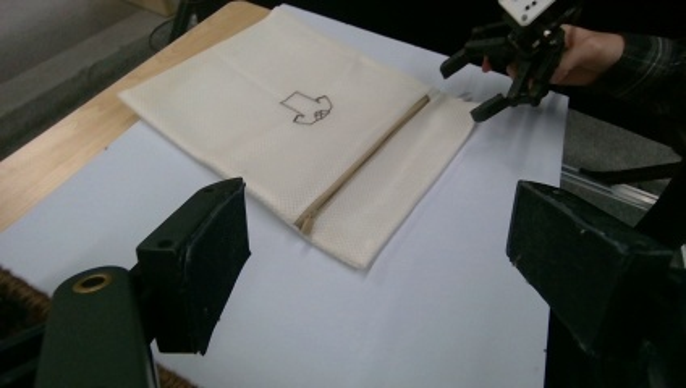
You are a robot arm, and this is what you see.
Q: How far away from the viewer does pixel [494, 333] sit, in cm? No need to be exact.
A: 32 cm
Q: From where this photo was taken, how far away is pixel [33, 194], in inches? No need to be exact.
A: 14 in
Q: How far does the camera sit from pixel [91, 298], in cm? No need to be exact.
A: 6 cm
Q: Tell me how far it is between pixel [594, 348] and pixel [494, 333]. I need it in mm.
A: 278 mm
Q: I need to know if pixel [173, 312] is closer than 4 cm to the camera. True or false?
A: False
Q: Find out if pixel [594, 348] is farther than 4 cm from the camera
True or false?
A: True
